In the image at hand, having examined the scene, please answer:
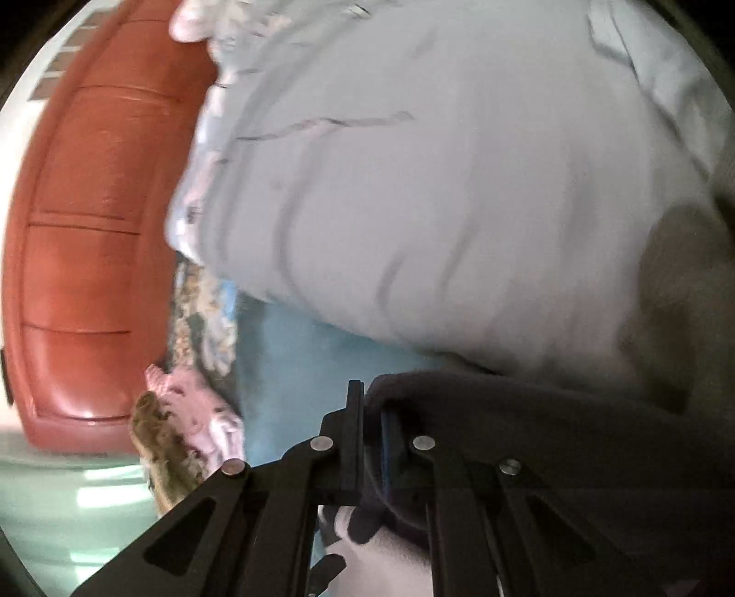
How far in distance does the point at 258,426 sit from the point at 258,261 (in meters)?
0.203

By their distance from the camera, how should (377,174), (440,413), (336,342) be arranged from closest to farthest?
(440,413) < (377,174) < (336,342)

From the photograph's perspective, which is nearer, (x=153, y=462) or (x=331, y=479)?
(x=331, y=479)

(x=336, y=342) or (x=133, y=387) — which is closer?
(x=336, y=342)

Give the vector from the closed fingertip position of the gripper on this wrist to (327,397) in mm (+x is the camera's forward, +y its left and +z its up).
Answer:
(93, 33, -29)

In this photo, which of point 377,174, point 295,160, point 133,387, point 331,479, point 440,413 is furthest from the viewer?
point 133,387

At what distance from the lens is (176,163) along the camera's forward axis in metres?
0.510

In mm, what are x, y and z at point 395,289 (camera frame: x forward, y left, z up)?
(133, -14, 13)

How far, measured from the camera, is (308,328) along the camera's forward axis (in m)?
0.239

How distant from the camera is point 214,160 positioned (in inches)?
9.90

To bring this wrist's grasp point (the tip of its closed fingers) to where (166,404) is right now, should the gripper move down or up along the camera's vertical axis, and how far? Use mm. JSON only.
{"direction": "down", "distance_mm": 90}

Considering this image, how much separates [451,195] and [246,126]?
0.229 meters

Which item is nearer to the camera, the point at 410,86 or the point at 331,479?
the point at 331,479

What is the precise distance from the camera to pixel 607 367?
0.252ft

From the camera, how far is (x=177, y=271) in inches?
22.51

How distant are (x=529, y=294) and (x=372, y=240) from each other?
0.078m

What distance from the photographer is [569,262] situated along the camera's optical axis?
0.259ft

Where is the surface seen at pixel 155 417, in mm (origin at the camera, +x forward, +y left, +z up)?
(288, 288, -138)

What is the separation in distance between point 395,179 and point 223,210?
0.185m

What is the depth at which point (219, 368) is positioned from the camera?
37.7cm

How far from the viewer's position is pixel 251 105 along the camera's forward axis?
213 mm

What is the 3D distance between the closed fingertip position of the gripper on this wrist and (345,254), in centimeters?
7.3

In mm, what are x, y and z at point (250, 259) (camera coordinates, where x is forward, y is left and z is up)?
(208, 92, 45)

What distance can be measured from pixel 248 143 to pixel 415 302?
215 millimetres

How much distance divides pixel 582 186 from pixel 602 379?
7.4cm

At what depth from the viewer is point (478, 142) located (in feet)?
0.322

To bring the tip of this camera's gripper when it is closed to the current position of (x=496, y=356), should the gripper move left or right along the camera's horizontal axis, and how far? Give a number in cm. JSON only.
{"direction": "right", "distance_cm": 5.7}
